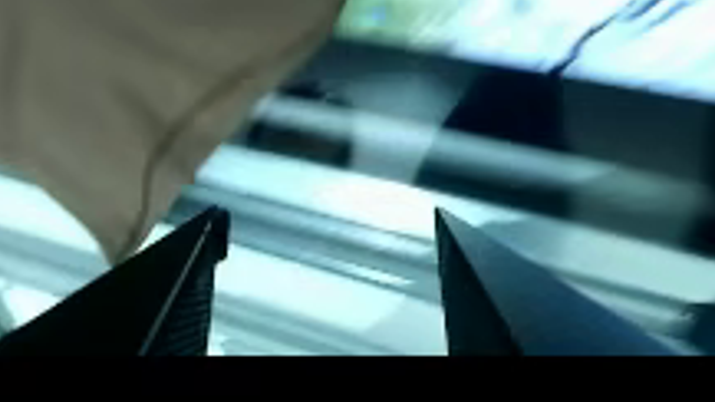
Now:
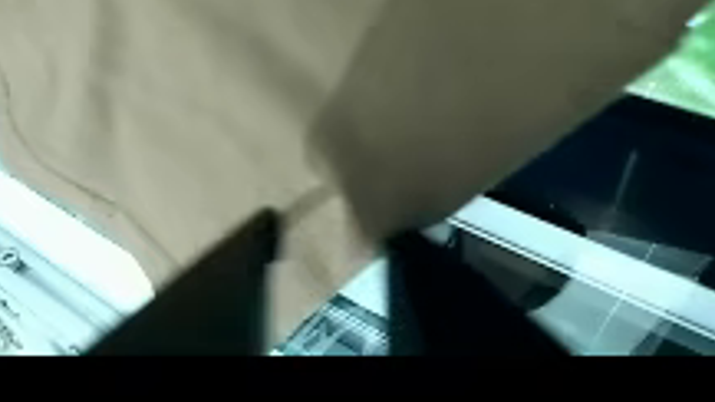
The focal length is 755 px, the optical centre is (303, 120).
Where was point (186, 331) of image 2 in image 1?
on the gripper
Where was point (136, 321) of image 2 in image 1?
on the gripper
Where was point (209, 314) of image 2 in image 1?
on the gripper
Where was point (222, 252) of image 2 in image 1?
on the gripper
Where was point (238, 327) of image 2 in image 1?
on the gripper
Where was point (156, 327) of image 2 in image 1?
on the gripper
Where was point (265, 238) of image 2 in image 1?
on the gripper
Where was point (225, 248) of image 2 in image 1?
on the gripper
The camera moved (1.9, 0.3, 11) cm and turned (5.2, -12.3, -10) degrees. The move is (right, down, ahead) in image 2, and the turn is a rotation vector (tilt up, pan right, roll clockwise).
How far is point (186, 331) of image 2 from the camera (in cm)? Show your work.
Same point in image 1: it moves with the camera, so can't triangulate
Depth by eye: about 10.8 cm
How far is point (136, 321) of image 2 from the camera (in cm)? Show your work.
Same point in image 1: it moves with the camera, so can't triangulate
Depth by eye: about 11.2 cm
